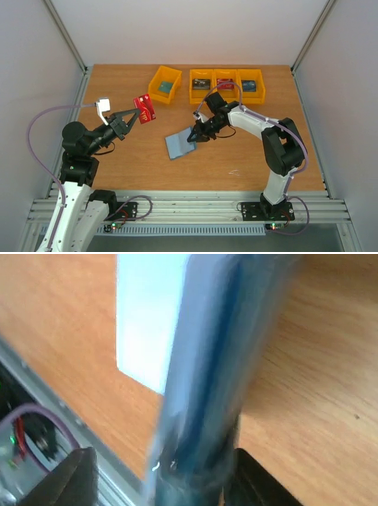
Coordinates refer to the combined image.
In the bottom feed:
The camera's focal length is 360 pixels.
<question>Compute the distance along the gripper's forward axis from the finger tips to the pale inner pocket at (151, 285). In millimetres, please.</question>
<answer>Around 102 millimetres forward.</answer>
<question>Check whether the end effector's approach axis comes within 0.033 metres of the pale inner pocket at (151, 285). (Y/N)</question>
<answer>Y.</answer>
